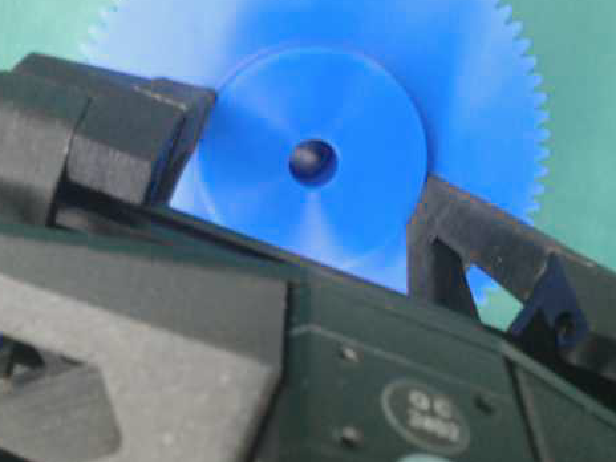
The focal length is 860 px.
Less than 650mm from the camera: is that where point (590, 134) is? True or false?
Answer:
True.
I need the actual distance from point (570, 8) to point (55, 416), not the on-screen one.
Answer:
244mm.
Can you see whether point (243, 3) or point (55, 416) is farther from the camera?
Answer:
Point (243, 3).
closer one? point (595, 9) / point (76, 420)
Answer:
Point (76, 420).
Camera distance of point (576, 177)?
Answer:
304mm.
